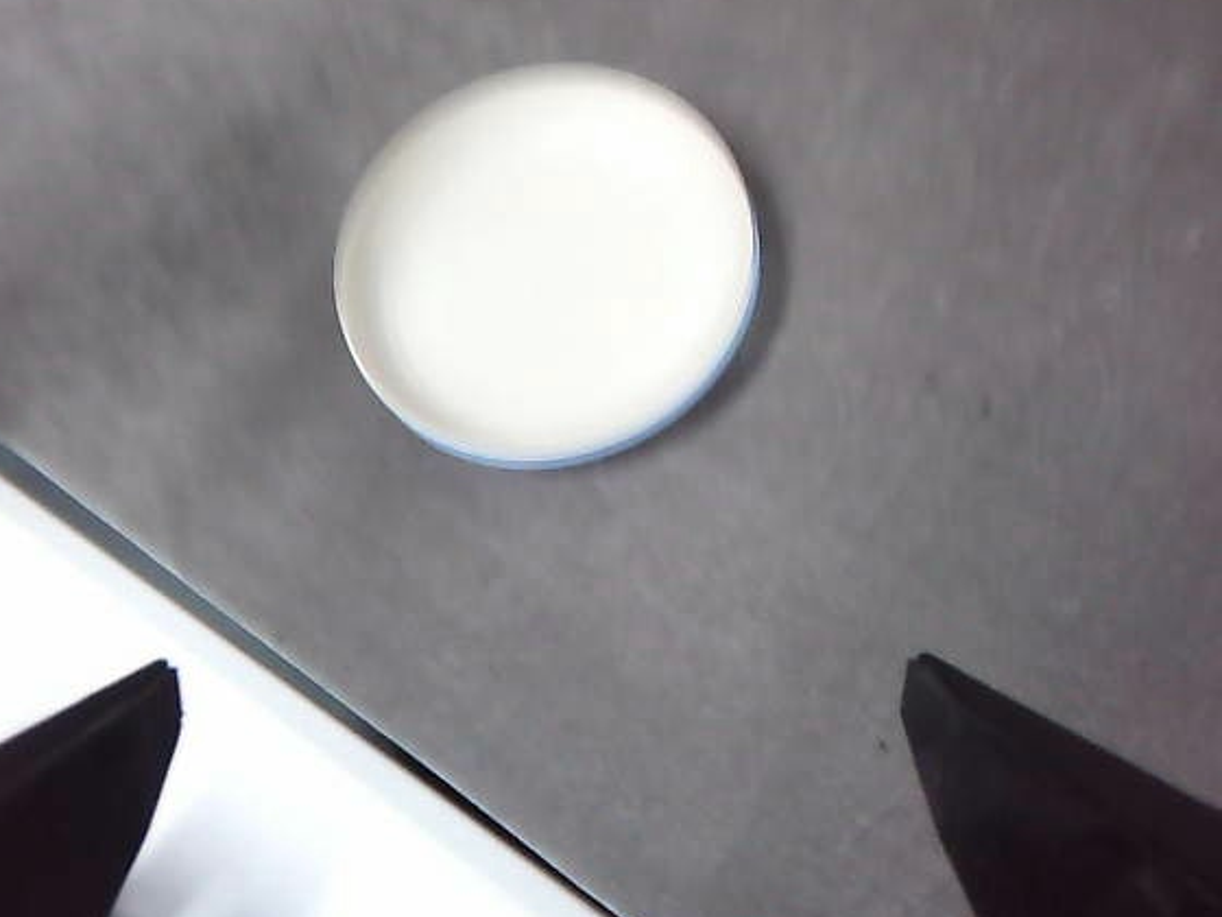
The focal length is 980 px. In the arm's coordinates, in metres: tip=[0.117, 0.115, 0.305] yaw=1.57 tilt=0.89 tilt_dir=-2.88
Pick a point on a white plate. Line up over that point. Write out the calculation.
White plate: pixel (546, 258)
Where the gripper would land: (766, 875)
Gap right in the image ≈ -0.079 m
Gap up in the image ≈ 0.284 m
Image right, in the arm's axes = (cos(yaw), sin(yaw)) = (cos(1.57), sin(1.57)) = (0.001, 1.000)
Image up, in the arm's axes = (-sin(yaw), cos(yaw)) = (-1.000, 0.001)
Move = gap right × image right + gap up × image up = -0.079 × (0.001, 1.000) + 0.284 × (-1.000, 0.001) = (-0.284, -0.079) m
New position = tip + move = (0.117, 0.115) + (-0.284, -0.079) = (-0.167, 0.036) m
Distance to move = √((-0.284)² + (-0.079)²) = 0.295 m
Already lined up (within 0.02 m)? 0.295 ≥ 0.02, so no
